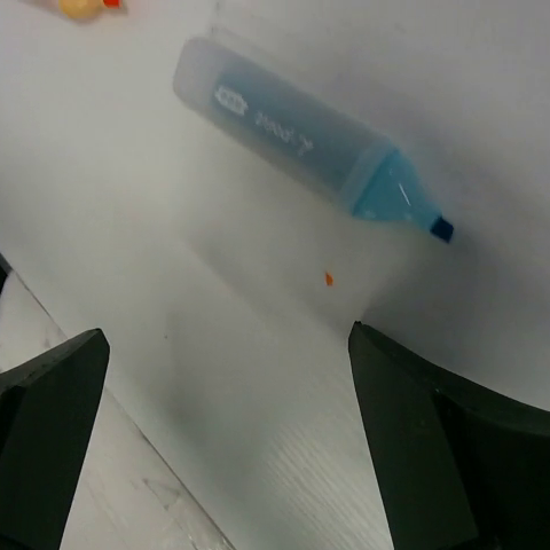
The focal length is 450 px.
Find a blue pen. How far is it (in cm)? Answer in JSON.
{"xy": [327, 149], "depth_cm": 13.0}
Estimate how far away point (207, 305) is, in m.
0.19
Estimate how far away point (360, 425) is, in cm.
15.9
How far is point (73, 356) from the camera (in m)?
0.12
